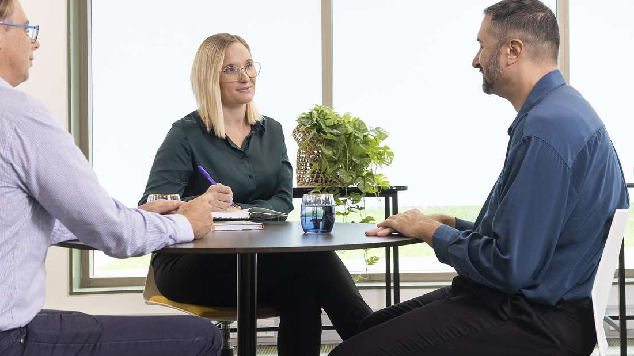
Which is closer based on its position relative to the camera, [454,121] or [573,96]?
[573,96]

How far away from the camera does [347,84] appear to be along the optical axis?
4472 millimetres

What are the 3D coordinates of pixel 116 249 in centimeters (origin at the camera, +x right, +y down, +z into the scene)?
(-44, 16, 184)

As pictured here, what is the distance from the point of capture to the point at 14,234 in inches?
66.4

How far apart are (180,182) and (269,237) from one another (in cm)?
83

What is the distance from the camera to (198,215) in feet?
6.89

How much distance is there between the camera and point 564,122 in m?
1.93

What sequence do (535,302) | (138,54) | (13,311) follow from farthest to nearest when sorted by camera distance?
1. (138,54)
2. (535,302)
3. (13,311)

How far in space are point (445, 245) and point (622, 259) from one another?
2.12 m

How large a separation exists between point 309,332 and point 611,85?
8.94 feet

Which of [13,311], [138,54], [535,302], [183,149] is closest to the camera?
[13,311]

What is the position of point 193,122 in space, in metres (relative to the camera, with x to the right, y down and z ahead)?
(-0.43, -0.19, 2.88)

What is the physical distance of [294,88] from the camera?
4438mm

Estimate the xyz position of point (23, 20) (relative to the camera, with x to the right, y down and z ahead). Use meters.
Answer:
(-0.65, -0.35, 1.84)

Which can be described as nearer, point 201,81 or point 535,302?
point 535,302

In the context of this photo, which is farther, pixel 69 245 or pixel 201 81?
pixel 201 81

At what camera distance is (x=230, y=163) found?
2.87 metres

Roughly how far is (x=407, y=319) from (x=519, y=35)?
0.75 meters

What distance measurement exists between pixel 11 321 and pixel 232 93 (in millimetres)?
1416

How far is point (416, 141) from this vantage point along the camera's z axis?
4.53m

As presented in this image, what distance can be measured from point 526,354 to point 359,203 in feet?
5.10

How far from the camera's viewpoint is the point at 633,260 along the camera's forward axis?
462 centimetres

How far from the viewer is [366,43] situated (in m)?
4.48
